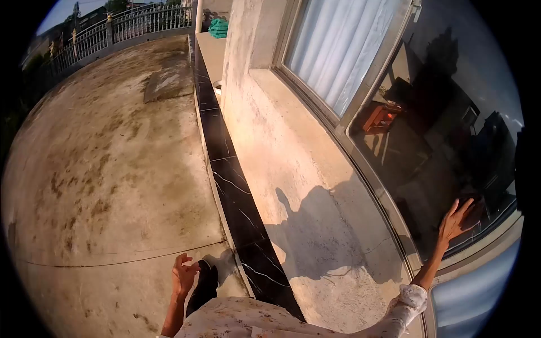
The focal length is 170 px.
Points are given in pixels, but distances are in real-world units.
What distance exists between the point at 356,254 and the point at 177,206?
1.412 meters

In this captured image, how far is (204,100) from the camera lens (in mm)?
2053

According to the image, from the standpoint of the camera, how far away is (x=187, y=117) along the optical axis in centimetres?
208.0

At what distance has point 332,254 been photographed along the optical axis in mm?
582

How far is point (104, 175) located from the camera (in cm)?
137.4

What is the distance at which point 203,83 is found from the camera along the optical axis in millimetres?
2300

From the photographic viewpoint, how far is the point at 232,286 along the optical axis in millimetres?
1098

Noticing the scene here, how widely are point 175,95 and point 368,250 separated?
2918mm

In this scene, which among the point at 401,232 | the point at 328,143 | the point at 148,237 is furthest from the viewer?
the point at 148,237

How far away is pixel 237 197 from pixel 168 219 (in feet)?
2.163

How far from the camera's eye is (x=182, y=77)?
8.240 ft

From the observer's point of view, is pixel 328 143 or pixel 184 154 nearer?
pixel 328 143

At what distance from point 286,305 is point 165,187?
57.17 inches

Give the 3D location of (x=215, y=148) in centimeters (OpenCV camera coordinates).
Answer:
(-47.7, -22.3, 168.8)

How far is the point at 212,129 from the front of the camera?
6.149ft

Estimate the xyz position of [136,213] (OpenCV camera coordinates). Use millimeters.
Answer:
(-1165, 388, 1254)

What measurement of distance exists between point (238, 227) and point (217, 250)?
27.6cm

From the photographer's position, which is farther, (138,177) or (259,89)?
(138,177)

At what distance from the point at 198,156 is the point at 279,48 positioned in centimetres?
131.4

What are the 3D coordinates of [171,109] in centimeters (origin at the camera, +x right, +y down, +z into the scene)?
(-132.0, -89.1, 215.6)

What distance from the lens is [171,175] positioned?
1575mm

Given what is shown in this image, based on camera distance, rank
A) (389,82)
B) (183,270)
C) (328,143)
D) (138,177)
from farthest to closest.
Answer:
(389,82) > (138,177) > (328,143) > (183,270)
